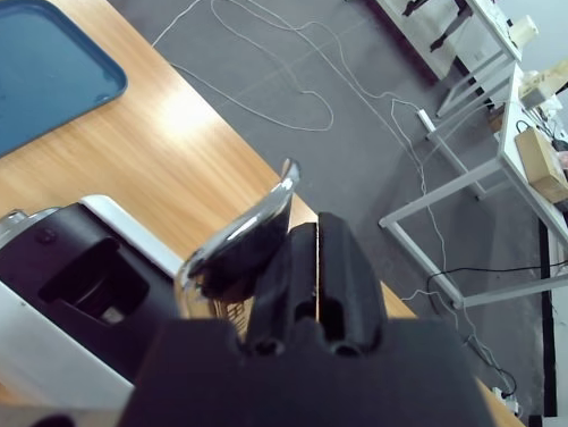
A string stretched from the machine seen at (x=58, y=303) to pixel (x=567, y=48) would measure 4.79 m.
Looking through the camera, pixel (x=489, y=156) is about 3.26 m away.
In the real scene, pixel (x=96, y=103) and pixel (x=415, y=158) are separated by 2.37 m, point to point.
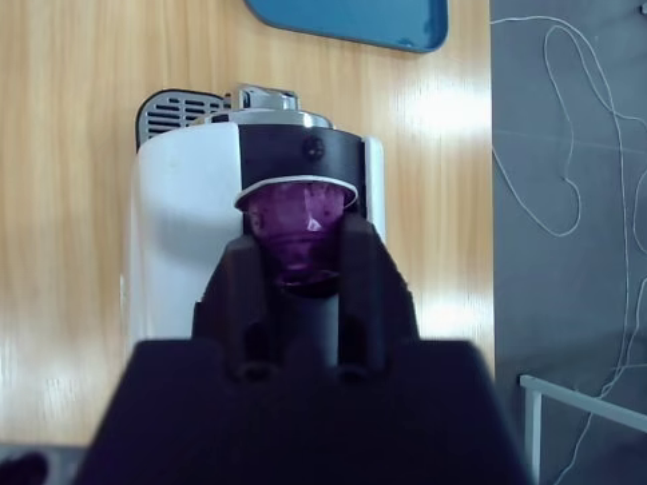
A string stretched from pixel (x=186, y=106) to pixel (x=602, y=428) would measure 2.48 m.
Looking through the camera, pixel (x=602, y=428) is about 2.01 m away.
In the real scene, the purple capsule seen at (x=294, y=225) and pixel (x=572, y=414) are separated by 2.27 m, point to point.
